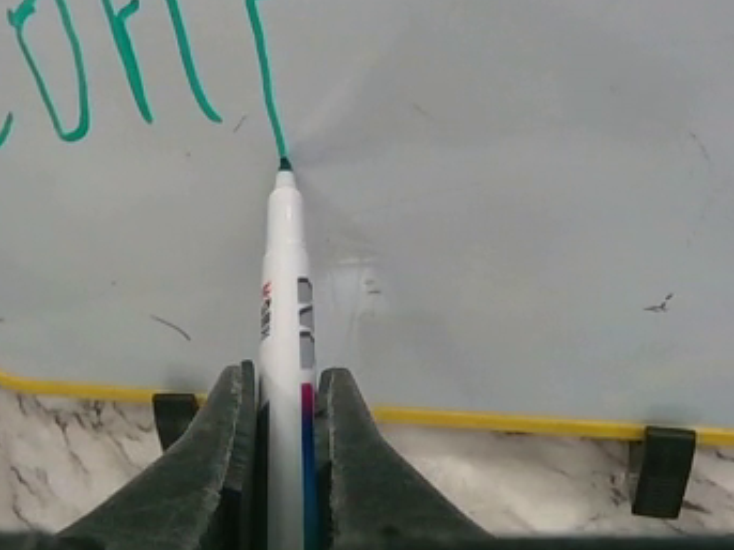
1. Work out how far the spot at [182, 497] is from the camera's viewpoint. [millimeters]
91 mm
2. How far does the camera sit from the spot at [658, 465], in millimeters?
236 mm
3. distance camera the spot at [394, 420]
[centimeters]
25 cm
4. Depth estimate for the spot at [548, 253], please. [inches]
8 in
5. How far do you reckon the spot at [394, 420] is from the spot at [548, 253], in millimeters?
76 mm
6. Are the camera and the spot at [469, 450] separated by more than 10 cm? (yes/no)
yes
